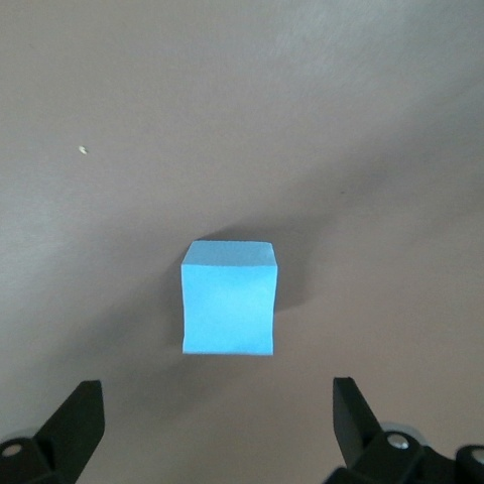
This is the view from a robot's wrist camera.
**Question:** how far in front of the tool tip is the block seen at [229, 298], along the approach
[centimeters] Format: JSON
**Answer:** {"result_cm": 5.4}

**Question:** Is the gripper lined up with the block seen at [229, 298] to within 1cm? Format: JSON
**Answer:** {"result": false}

